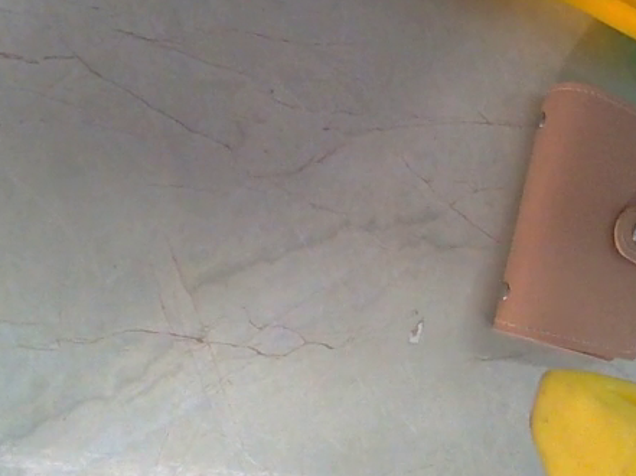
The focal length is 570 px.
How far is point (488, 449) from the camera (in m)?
0.236
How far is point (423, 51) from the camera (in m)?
0.227
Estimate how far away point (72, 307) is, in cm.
18.2
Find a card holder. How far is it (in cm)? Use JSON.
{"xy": [592, 234], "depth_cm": 22.7}
